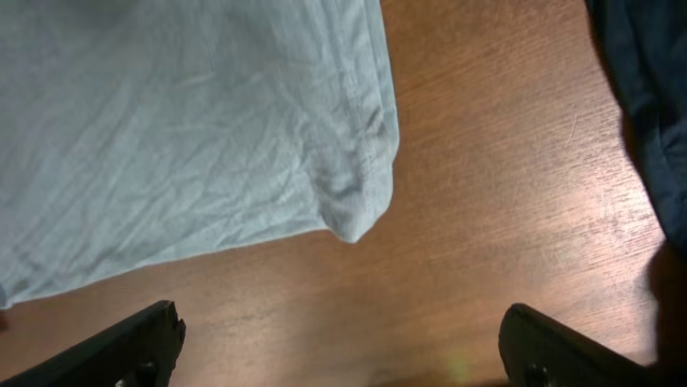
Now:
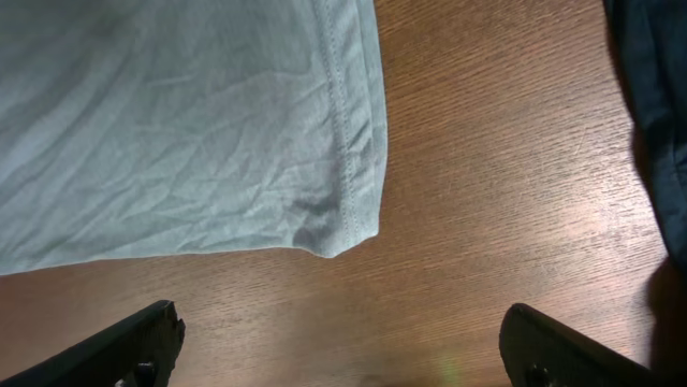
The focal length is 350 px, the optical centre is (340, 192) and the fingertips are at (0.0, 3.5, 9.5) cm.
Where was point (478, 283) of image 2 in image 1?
[481, 272]
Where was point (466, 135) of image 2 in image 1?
[463, 128]
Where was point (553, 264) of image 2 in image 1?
[553, 252]
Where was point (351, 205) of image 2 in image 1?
[373, 187]
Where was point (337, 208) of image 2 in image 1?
[360, 190]
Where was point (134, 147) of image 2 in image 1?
[169, 149]
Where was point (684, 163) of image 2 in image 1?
[671, 146]
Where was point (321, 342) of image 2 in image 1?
[331, 337]
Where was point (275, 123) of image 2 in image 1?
[296, 107]
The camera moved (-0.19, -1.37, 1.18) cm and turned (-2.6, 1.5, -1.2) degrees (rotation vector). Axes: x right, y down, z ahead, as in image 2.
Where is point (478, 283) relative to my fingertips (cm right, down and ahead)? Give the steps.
Match in image 1: (481, 272)
Lens distortion: small
Without the rotation = (481, 272) rotated by (2.6, -1.5, 1.2) degrees = (468, 258)
Disparity in y = 258 - 283 = -25 px
Pixels from centre = 258 - 192 = 66 px
Depth = (focal length × move down - pixels from centre × move ahead) / disparity = (350 × (-1.37) - 66 × 1.18) / (-25) = (-479.5 - 77.88) / (-25) = -557.38 / (-25) = 22.3 cm
Right of the camera = (x - centre x) × depth / focal length = (478 - 340) × 22.3 / 350 = 8.8 cm
Down from the camera = (y - centre y) × depth / focal length = (283 - 192) × 22.3 / 350 = 5.8 cm
From the fingertips = (right, down, depth) - fingertips = (8.8, 5.8, 22.3) - (0.0, 3.5, 9.5) = (8.8, 2.3, 12.8) cm
Would closing now pinch that exact spot? no
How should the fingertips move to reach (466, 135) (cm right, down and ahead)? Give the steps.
Match in image 1: (463, 128)
Lens distortion: small
Without the rotation = (463, 128) rotated by (2.6, -1.5, 1.2) degrees = (455, 115)
Disparity in y = 115 - 135 = -20 px
Pixels from centre = 115 - 192 = -77 px
Depth = (focal length × move down - pixels from centre × move ahead) / disparity = (350 × (-1.37) - (-77) × 1.18) / (-20) = (-479.5 - (-90.86)) / (-20) = -388.64 / (-20) = 19.4 cm
Right of the camera = (x - centre x) × depth / focal length = (466 - 340) × 19.4 / 350 = 7.0 cm
Down from the camera = (y - centre y) × depth / focal length = (135 - 192) × 19.4 / 350 = -3.2 cm
From the fingertips = (right, down, depth) - fingertips = (7.0, -3.2, 19.4) - (0.0, 3.5, 9.5) = (7.0, -6.7, 9.9) cm
Would closing now pinch that exact spot? no
